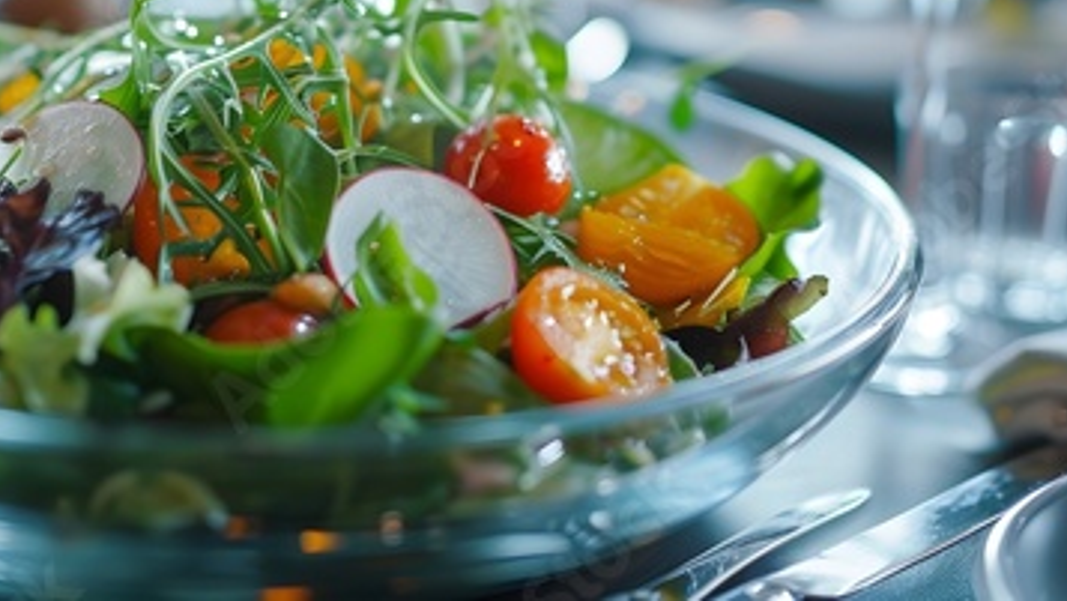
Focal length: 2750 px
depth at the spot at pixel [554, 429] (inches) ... 17
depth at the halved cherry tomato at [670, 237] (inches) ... 21
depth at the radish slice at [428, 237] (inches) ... 20
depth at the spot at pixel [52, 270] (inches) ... 19
